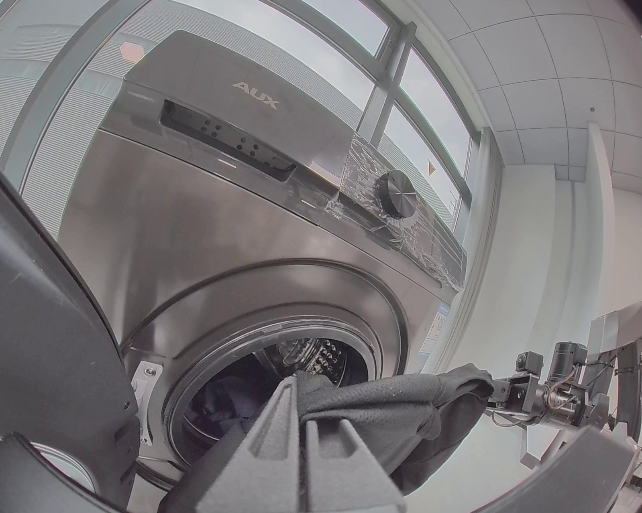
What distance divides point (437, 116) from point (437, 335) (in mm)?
1973

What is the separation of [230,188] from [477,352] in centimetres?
260.7

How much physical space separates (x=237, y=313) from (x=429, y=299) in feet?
0.99

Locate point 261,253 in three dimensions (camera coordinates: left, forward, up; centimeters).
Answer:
(5.2, 17.8, 0.3)

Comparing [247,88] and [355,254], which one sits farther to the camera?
[355,254]

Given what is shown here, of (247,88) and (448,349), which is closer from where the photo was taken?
(247,88)

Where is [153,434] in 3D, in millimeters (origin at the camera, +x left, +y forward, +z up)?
(184, 140, -202)

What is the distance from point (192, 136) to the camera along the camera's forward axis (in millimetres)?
131

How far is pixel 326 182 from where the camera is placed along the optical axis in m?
0.19

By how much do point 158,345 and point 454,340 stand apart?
232.3 cm

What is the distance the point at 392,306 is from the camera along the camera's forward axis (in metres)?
0.29

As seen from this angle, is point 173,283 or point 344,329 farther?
point 344,329

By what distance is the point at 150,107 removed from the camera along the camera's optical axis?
4.27 inches

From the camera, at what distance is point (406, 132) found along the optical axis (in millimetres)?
1347

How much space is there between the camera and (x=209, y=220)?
5.92 inches

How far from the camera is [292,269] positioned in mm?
200

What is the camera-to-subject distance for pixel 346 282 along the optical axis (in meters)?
0.24
